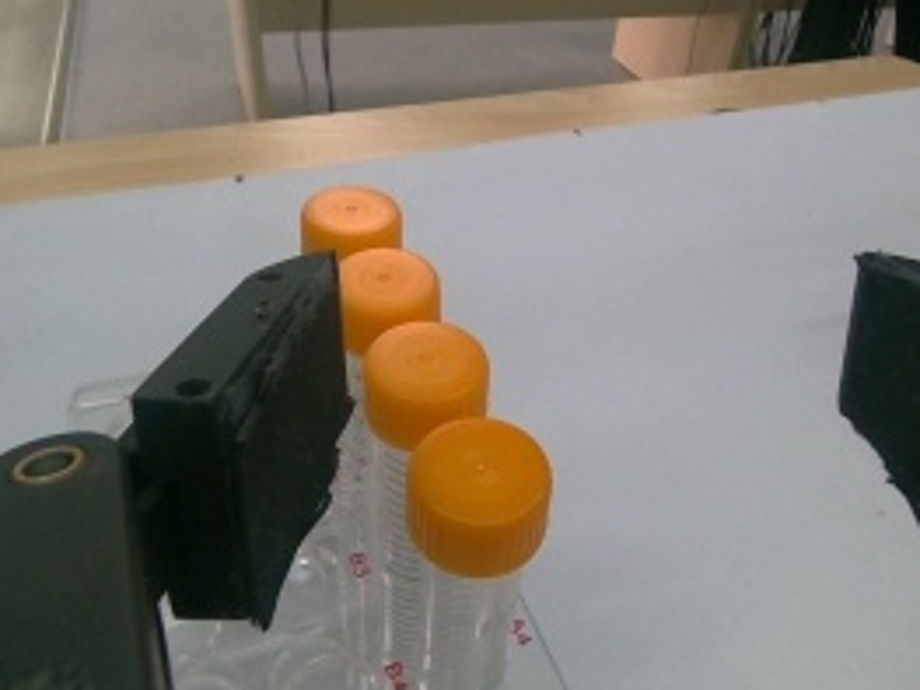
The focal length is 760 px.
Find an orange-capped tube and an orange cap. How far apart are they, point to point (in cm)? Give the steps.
Orange-capped tube: pixel (351, 211), depth ~ 15.6 cm
Orange cap: pixel (477, 464), depth ~ 10.8 cm
Gap in the image plane ~ 4.9 cm
Depth gap = 15.6 - 10.8 = 4.8 cm
Distance = sqrt(gap in the image plane**2 + depth gap**2) = sqrt(4.9**2 + 4.8**2) = 6.9 cm
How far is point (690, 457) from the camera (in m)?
0.271
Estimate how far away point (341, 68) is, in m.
2.143
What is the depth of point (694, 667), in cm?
21.1
